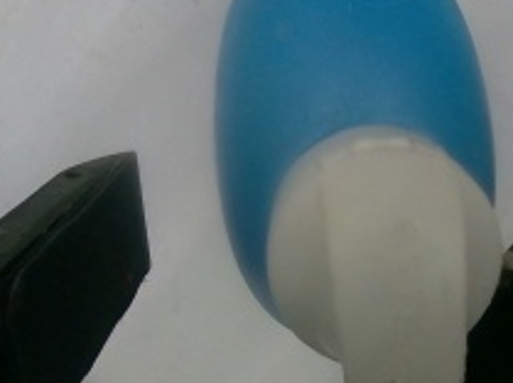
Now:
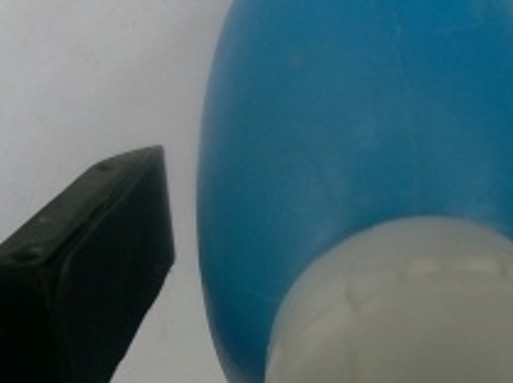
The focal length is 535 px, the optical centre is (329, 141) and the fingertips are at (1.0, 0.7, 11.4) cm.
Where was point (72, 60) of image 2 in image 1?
[88, 61]
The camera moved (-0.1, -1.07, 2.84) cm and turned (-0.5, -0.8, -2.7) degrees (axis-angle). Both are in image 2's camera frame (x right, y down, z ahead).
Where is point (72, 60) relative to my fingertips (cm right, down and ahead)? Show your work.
In image 1: (88, 61)
Lens distortion: small
Without the rotation = (88, 61) rotated by (0.5, 0.8, 2.7) degrees = (101, 46)
Parallax in x = 101 - 72 = 29 px
Pixels from centre = 101 - 329 = -228 px
Depth = (focal length × move right - pixels from centre × move ahead) / parallax = (535 × (-0.1) - (-228) × 2.84) / 29 = (-53.5 - (-647.52)) / 29 = 594.02 / 29 = 20.5 cm
Right of the camera = (x - centre x) × depth / focal length = (72 - 329) × 20.5 / 535 = -9.8 cm
Down from the camera = (y - centre y) × depth / focal length = (60 - 141) × 20.5 / 535 = -3.1 cm
Offset = (right, down, depth) - fingertips = (-9.8, -3.1, 20.5) - (1.0, 0.7, 11.4) = (-10.8, -3.8, 9.1) cm
If I closed now, would that point be between the fingertips? no
